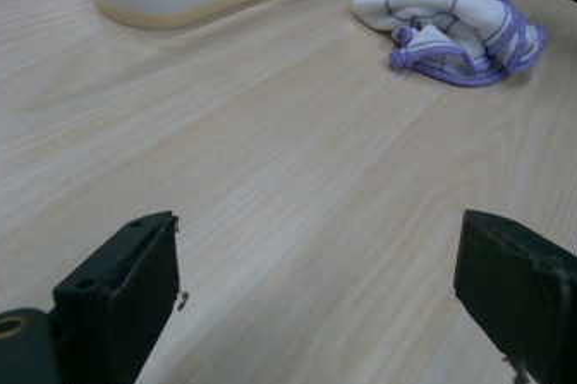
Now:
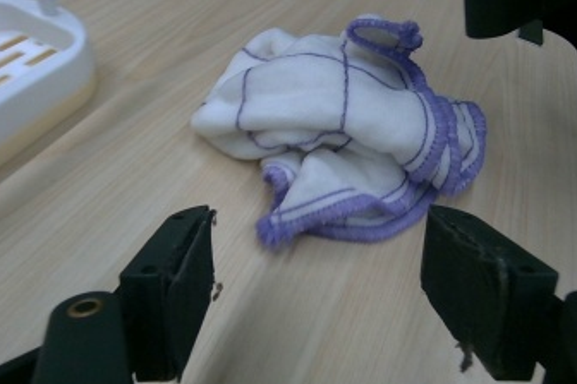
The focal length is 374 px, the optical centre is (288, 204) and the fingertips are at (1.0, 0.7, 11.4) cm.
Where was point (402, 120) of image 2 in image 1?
[491, 8]
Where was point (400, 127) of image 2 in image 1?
[489, 11]
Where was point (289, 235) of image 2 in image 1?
[410, 61]
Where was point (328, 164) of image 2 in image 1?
[439, 29]
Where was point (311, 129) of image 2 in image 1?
[433, 7]
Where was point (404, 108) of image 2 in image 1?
[494, 4]
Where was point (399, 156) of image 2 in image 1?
[484, 32]
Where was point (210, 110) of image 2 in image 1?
out of view
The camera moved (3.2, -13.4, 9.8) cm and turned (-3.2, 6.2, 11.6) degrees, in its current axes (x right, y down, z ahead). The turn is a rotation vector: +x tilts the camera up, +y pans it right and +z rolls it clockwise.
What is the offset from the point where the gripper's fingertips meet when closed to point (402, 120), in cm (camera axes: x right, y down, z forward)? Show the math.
In image 1: (491, 8)
Lens distortion: small
Corrected for the turn = (491, 8) rotated by (3.2, -6.2, -11.6) degrees = (403, -42)
Disparity in y = -42 − 120 = -162 px
Pixels from centre = -42 − 204 = -246 px
Depth = (focal length × move down − pixels from centre × move ahead) ÷ disparity = (374 × (-13.4) − (-246) × 9.8) ÷ (-162) = (-5011.6 − (-2410.8)) ÷ (-162) = -2600.8 ÷ (-162) = 16.1 cm
Right of the camera = (x − centre x) × depth ÷ focal length = (402 − 288) × 16.1 ÷ 374 = 4.9 cm
Down from the camera = (y − centre y) × depth ÷ focal length = (120 − 204) × 16.1 ÷ 374 = -3.6 cm
Offset = (right, down, depth) − fingertips = (4.9, -3.6, 16.1) − (1.0, 0.7, 11.4) = (3.9, -4.3, 4.7) cm
Between the fingers? no
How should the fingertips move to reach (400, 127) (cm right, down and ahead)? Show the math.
In image 1: (489, 11)
Lens distortion: small
Corrected for the turn = (489, 11) rotated by (3.2, -6.2, -11.6) degrees = (402, -39)
Disparity in y = -39 − 127 = -166 px
Pixels from centre = -39 − 204 = -243 px
Depth = (focal length × move down − pixels from centre × move ahead) ÷ disparity = (374 × (-13.4) − (-243) × 9.8) ÷ (-166) = (-5011.6 − (-2381.4)) ÷ (-166) = -2630.2 ÷ (-166) = 15.8 cm
Right of the camera = (x − centre x) × depth ÷ focal length = (400 − 288) × 15.8 ÷ 374 = 4.7 cm
Down from the camera = (y − centre y) × depth ÷ focal length = (127 − 204) × 15.8 ÷ 374 = -3.3 cm
Offset = (right, down, depth) − fingertips = (4.7, -3.3, 15.8) − (1.0, 0.7, 11.4) = (3.7, -4.0, 4.4) cm
Between the fingers? no
